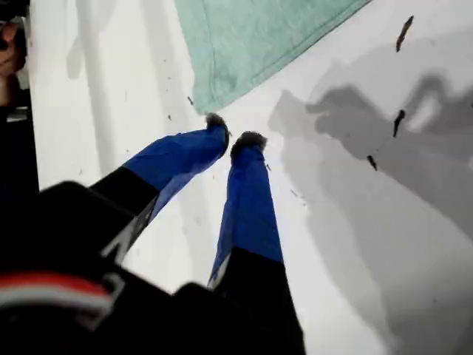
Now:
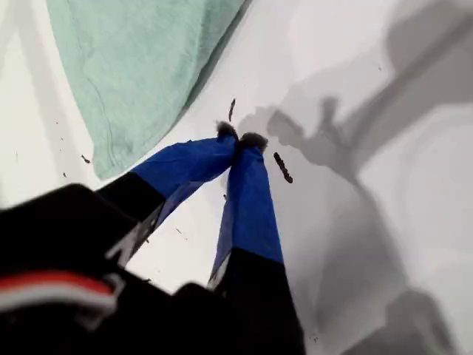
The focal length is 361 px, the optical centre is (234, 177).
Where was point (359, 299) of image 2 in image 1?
out of view
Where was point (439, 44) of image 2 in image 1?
out of view
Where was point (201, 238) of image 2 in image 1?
[328, 220]
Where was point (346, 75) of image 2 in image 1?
out of view
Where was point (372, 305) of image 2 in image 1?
out of view
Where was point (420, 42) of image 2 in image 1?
out of view
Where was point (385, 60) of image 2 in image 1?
out of view
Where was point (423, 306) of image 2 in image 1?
out of view
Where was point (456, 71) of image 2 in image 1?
out of view
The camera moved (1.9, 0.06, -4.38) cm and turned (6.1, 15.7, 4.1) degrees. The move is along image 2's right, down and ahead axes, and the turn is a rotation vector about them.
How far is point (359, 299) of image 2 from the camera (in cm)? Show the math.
Same point in image 1: out of view, so can't triangulate
Depth ≈ 16.9 cm
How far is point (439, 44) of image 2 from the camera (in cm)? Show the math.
Same point in image 1: out of view, so can't triangulate
Depth ≈ 13.4 cm
